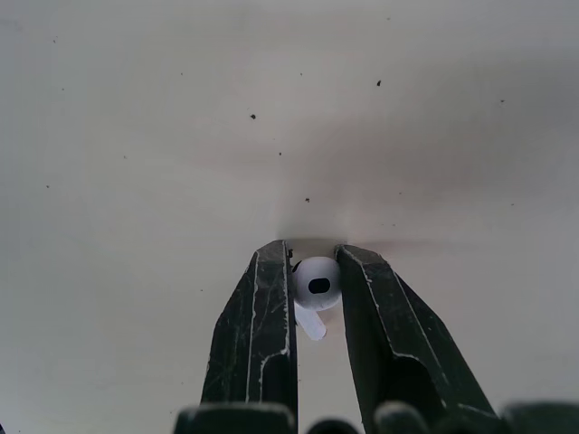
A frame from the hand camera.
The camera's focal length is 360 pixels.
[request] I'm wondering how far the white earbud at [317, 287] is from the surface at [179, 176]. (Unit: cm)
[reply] 4.8 centimeters.
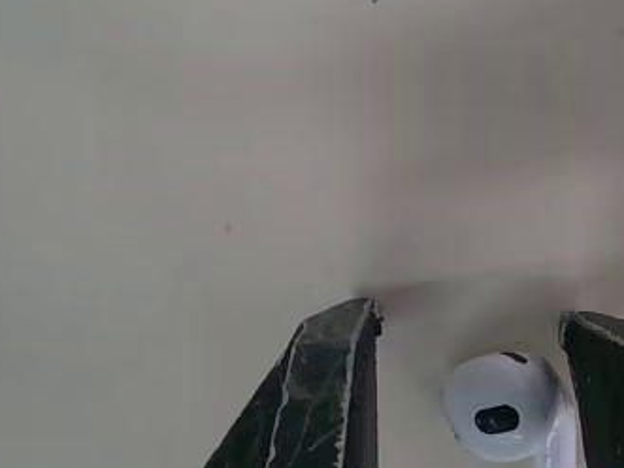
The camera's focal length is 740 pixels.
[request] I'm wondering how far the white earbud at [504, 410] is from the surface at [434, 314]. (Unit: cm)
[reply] 1.7 centimeters.
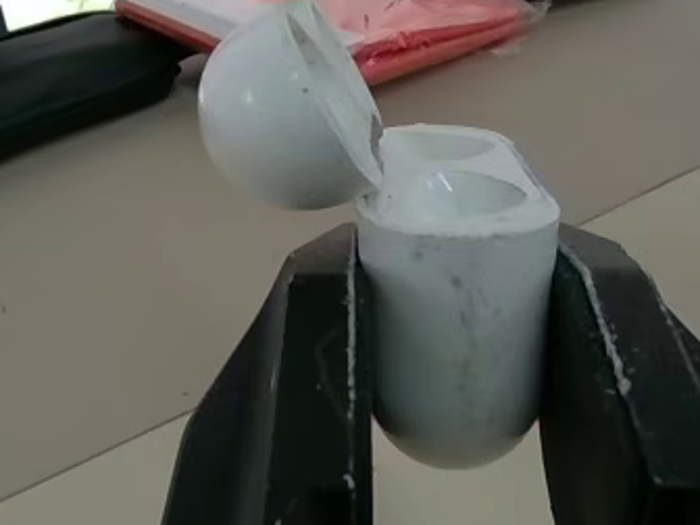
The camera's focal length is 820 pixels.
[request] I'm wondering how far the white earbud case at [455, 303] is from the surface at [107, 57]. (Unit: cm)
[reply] 39.7 centimeters.
